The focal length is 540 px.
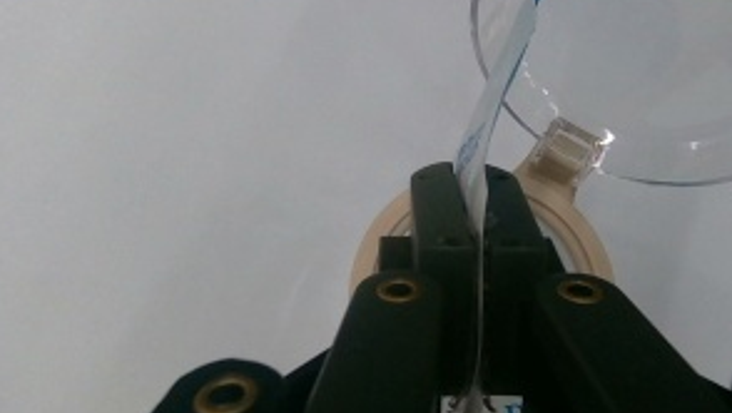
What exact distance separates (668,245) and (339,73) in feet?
0.609

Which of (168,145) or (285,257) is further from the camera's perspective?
(168,145)

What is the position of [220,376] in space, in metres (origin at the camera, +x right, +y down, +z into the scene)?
(-0.017, 0.020, 0.066)

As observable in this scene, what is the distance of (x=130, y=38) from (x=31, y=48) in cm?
5.1

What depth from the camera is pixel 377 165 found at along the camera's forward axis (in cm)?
26.9

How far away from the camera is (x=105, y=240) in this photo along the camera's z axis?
0.270 metres

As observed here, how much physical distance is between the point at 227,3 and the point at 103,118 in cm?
8.8

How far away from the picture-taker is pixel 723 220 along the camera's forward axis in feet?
0.816

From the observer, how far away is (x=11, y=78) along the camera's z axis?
0.298 metres

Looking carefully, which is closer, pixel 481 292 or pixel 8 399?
pixel 481 292

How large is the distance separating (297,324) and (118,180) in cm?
11.4

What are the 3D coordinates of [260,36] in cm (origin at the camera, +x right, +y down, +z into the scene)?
(-5.5, -9.0, 29.4)

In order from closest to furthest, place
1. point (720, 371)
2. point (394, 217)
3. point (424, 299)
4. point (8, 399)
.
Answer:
point (424, 299) < point (394, 217) < point (720, 371) < point (8, 399)

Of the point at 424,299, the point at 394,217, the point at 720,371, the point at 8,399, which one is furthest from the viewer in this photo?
the point at 8,399

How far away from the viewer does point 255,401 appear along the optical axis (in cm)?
6.2

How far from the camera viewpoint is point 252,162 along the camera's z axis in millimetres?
275

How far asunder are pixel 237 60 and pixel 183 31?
0.035 metres

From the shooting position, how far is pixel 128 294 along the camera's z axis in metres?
0.261

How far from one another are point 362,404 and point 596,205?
8.99 inches

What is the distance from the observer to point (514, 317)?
0.282 ft

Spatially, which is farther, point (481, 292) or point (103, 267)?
point (103, 267)

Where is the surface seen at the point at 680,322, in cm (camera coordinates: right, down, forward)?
(14.8, 5.4, 23.8)

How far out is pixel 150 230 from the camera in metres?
0.269
